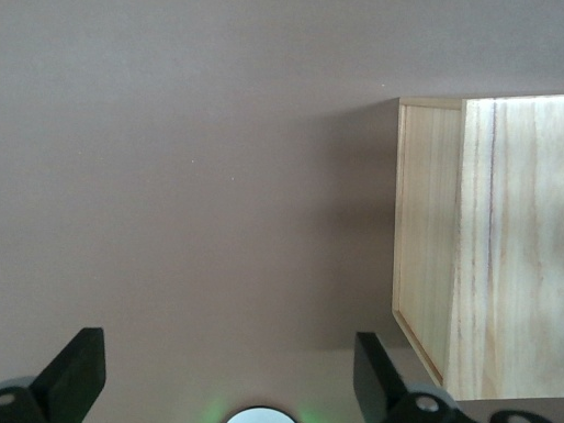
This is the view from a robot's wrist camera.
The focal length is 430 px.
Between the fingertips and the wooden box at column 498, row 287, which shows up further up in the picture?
The wooden box at column 498, row 287
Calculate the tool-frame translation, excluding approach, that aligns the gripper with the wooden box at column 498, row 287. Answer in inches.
Right 10.7 inches, then down 2.4 inches
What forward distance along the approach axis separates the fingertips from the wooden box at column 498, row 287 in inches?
11.3 inches
